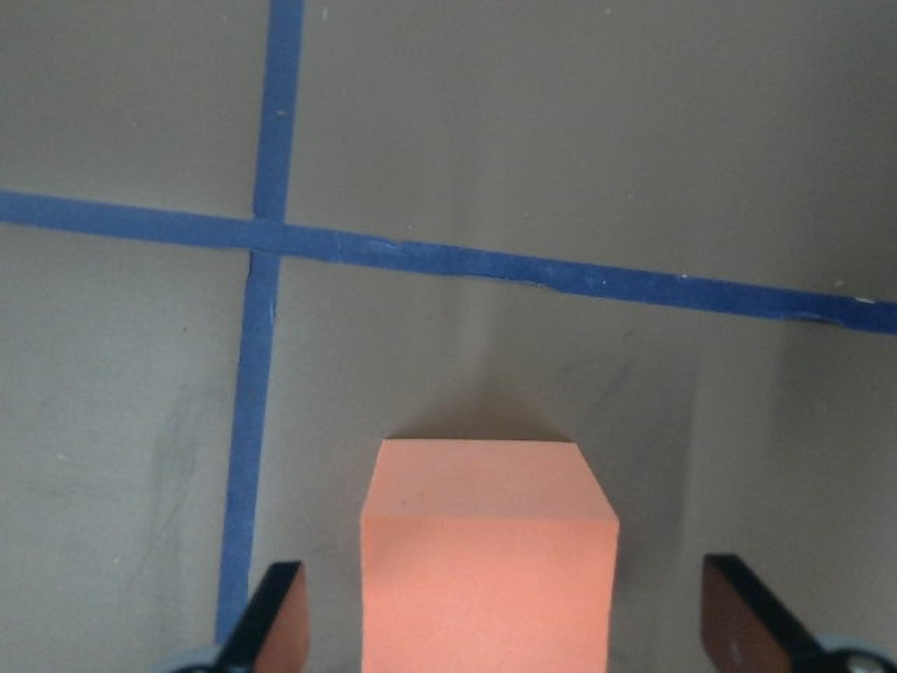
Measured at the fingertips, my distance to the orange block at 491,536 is 1.4 cm.
